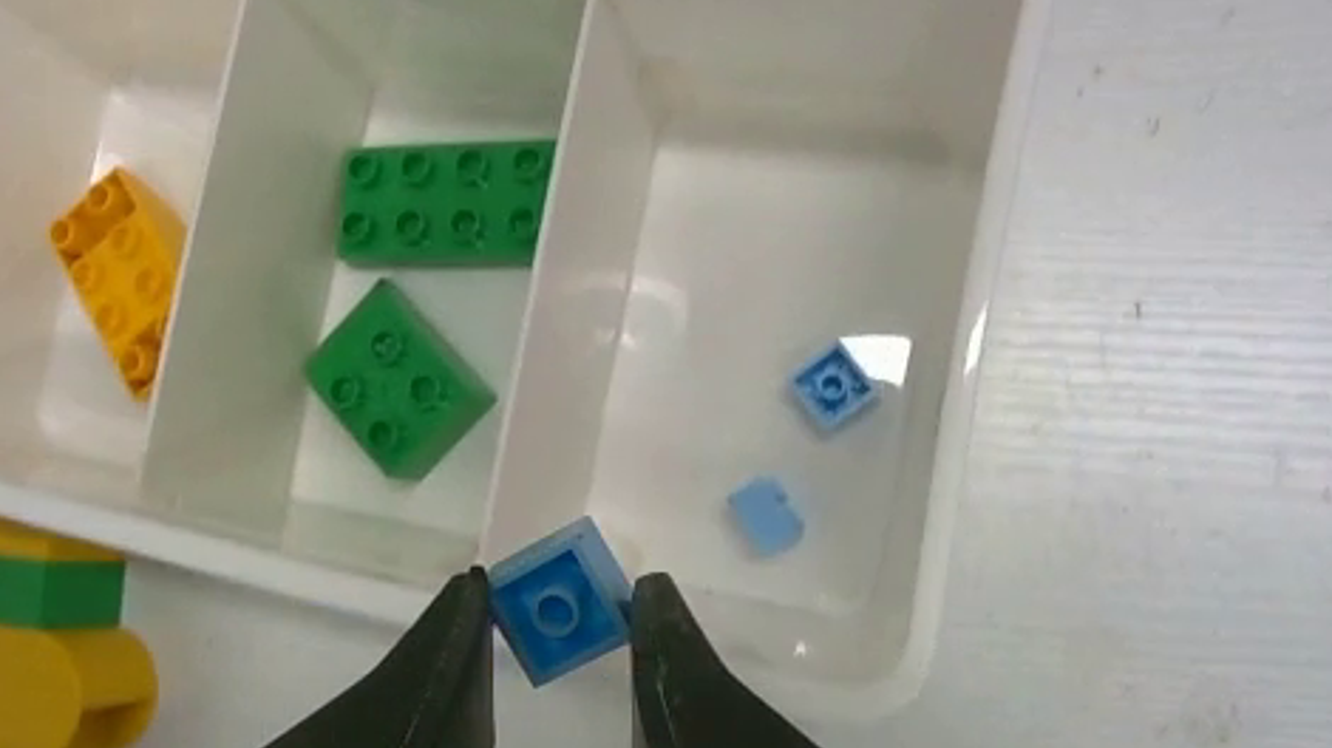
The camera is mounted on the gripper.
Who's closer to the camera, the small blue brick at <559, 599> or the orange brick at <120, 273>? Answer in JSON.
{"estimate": "small blue brick"}

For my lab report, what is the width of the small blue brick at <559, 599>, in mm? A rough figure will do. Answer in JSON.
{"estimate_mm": 18}

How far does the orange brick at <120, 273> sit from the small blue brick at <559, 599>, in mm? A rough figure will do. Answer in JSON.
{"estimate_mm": 226}

